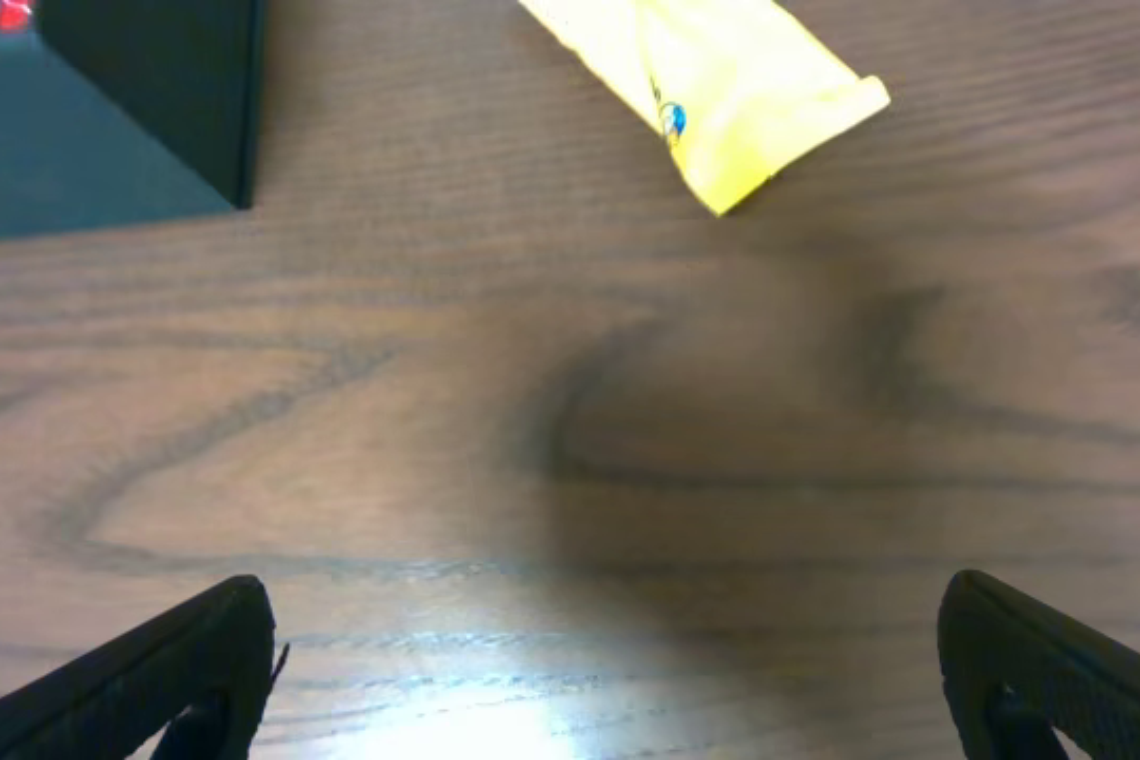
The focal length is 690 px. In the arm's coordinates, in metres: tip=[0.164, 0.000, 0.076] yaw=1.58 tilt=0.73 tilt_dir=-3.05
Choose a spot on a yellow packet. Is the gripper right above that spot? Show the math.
Yellow packet: at (716, 64)
Going straight down, the gripper lands at: (621, 609)
Offset right in the picture ≈ 0.027 m
Offset up in the picture ≈ 0.143 m
Picture right, in the arm's axes = (cos(yaw), sin(yaw)) = (cos(1.58), sin(1.58)) = (-0.009, 1.000)
Picture up, in the arm's axes = (-sin(yaw), cos(yaw)) = (-1.000, -0.009)
Move = offset right × picture right + offset up × picture up = 0.027 × (-0.009, 1.000) + 0.143 × (-1.000, -0.009) = (-0.143, 0.026) m
New position = tip + move = (0.164, 0.000) + (-0.143, 0.026) = (0.021, 0.026) m
Distance to move = √((-0.143)² + 0.026²) = 0.145 m
Lined up (within 0.02 m)? 0.145 ≥ 0.02, so no
